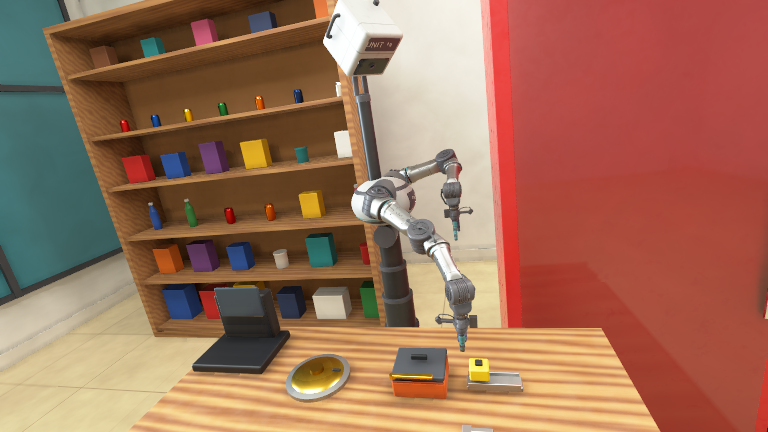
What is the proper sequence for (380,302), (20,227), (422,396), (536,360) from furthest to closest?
(20,227)
(380,302)
(536,360)
(422,396)

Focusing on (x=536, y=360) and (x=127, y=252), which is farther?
(x=127, y=252)

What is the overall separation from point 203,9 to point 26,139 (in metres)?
2.106

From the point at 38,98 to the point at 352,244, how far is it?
120.66 inches

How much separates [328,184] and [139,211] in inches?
61.69

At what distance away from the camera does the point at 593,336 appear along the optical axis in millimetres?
1084

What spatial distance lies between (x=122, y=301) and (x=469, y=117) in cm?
396.2

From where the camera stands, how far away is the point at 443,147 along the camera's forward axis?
10.834 feet

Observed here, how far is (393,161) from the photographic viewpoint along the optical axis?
3.442 metres

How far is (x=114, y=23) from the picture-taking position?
237.2 centimetres

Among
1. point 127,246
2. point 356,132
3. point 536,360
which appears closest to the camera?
point 536,360

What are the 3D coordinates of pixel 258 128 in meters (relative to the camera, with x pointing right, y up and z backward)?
(-0.938, 0.654, -2.730)

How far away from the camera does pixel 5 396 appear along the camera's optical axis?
8.310 feet

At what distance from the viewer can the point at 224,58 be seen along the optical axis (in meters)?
2.566

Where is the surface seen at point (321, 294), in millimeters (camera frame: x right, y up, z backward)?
(-466, -585, -2721)

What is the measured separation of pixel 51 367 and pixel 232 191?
191.0cm

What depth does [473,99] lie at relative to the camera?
10.258 feet

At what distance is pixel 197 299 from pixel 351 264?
1.506 metres

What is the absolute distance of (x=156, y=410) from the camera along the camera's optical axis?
1.051m

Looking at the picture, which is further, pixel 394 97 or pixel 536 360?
pixel 394 97

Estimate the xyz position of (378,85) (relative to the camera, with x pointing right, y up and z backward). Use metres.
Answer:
(-0.049, 1.167, -3.265)

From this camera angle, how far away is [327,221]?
95.39 inches

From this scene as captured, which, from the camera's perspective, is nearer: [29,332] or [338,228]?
[338,228]
